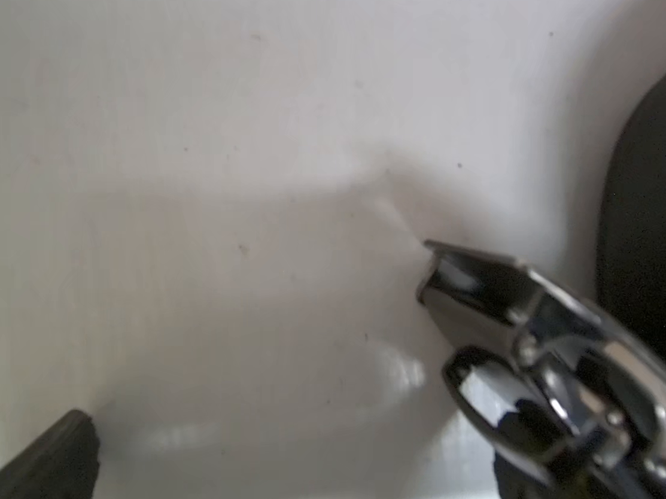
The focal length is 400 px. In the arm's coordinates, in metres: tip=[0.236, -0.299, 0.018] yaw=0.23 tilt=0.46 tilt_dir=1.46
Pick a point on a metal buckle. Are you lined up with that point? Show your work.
Metal buckle: at (555, 355)
Where the gripper would land: (291, 413)
Offset right in the picture: about 0.044 m
Offset up in the picture: about 0.026 m
Picture right, in the arm's axes = (cos(yaw), sin(yaw)) = (cos(0.23), sin(0.23)) = (0.974, 0.228)
Picture up, in the arm's axes = (-sin(yaw), cos(yaw)) = (-0.228, 0.974)
Move = offset right * picture right + offset up * picture up = 0.044 * (0.974, 0.228) + 0.026 * (-0.228, 0.974) = (0.037, 0.035) m
Goal = tip + move = (0.236, -0.299) + (0.037, 0.035) = (0.273, -0.264) m
Length of the move = sqrt(0.037^2 + 0.035^2) = 0.051 m
Lined up (within 0.02 m)? 0.051 >= 0.02, so no
